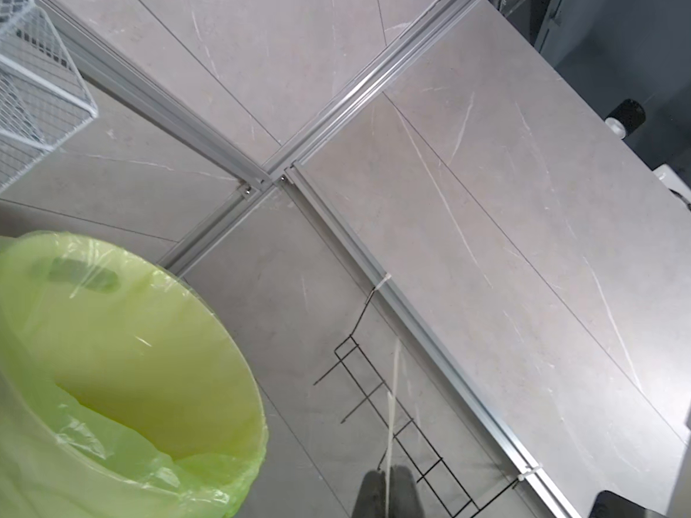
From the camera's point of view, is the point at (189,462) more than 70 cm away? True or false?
False.
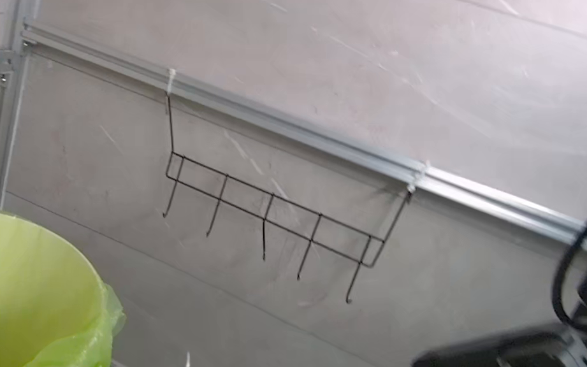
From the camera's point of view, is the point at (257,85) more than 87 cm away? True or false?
False.
